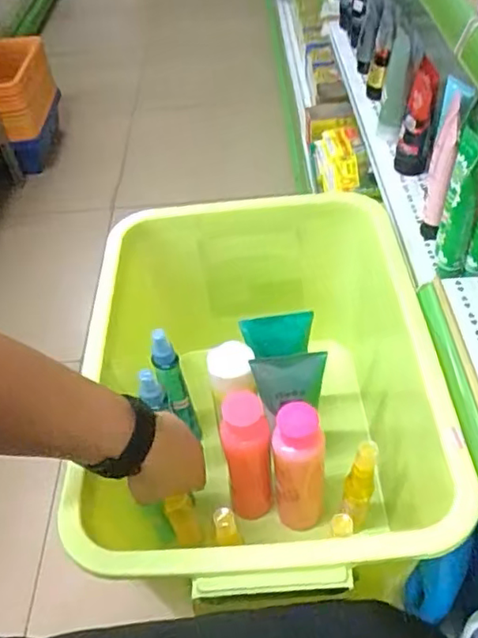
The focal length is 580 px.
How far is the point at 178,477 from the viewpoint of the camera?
0.566m

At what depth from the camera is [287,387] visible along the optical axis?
27.93 inches

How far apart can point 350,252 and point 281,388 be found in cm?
25.6

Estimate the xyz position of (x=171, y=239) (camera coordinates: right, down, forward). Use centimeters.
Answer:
(-9.9, -11.5, 85.2)

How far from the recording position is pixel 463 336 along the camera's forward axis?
611 millimetres

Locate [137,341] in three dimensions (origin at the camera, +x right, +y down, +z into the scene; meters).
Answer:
(-0.167, 0.037, 0.965)

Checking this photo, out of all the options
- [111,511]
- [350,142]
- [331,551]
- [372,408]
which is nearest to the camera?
[331,551]

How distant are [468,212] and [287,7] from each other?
1937 mm

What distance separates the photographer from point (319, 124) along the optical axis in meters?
1.565

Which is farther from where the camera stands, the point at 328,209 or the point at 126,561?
the point at 328,209

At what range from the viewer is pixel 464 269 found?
70.0 centimetres

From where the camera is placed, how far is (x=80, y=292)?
2.084m

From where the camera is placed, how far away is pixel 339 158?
4.713 ft

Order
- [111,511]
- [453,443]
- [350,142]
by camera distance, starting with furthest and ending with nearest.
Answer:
[350,142] > [111,511] > [453,443]

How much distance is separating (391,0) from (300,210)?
54.7 cm

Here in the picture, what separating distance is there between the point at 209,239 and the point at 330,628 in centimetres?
54.8

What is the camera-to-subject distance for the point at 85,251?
1961mm

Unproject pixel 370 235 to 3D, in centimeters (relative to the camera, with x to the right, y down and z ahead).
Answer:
(18.6, -11.8, 82.8)

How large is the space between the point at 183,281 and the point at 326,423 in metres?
0.312

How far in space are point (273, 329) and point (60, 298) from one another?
153.6 cm

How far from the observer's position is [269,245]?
85.4 cm

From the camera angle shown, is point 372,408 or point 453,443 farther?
point 372,408
